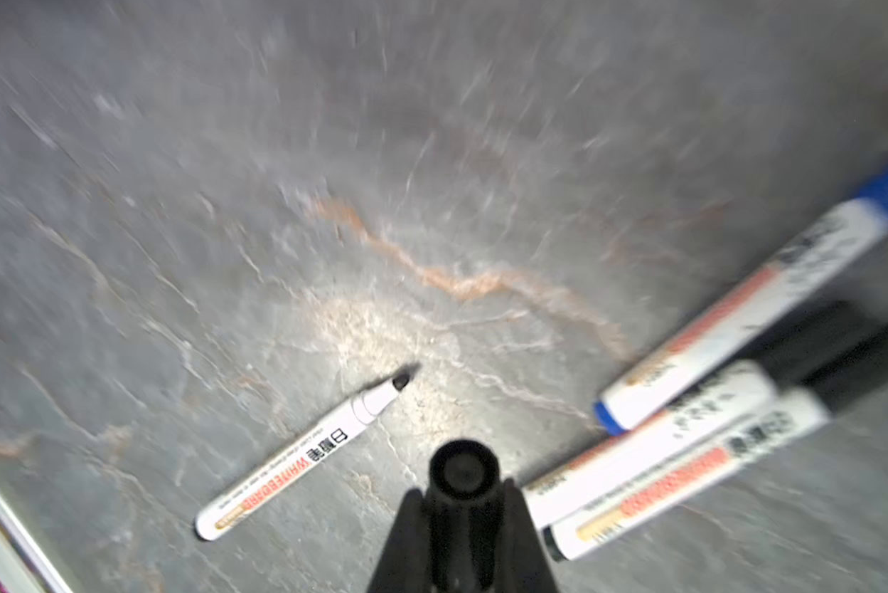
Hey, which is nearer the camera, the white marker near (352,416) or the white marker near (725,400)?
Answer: white marker near (725,400)
